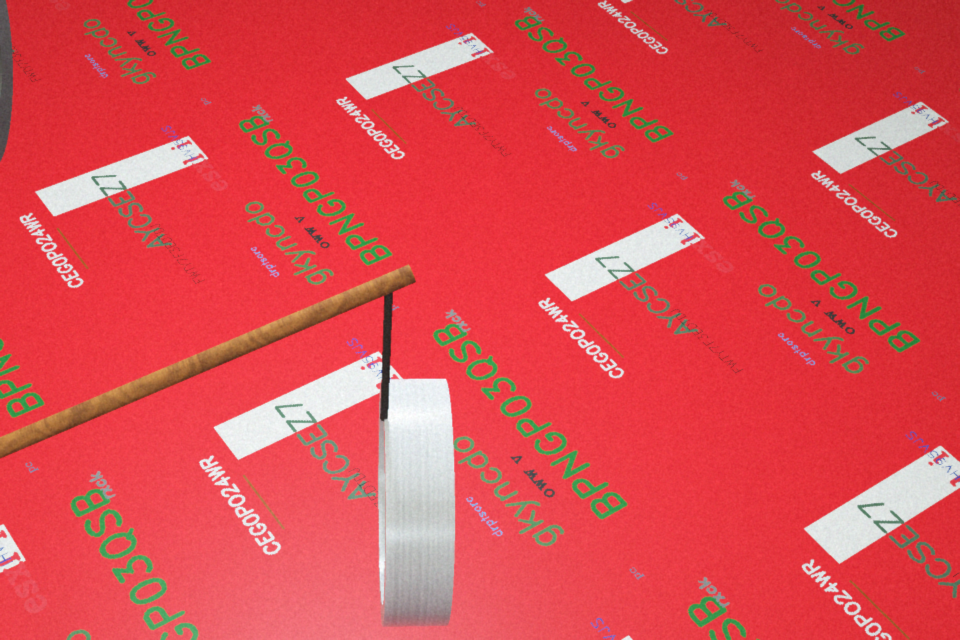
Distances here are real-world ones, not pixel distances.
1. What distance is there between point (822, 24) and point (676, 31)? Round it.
0.12 meters
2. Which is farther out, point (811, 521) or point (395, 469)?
point (811, 521)
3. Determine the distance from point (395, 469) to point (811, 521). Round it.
0.41 meters
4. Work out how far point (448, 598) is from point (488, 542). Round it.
0.30 meters
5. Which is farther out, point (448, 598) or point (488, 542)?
point (488, 542)
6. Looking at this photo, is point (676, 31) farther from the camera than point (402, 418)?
yep
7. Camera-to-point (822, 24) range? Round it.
1.23 meters
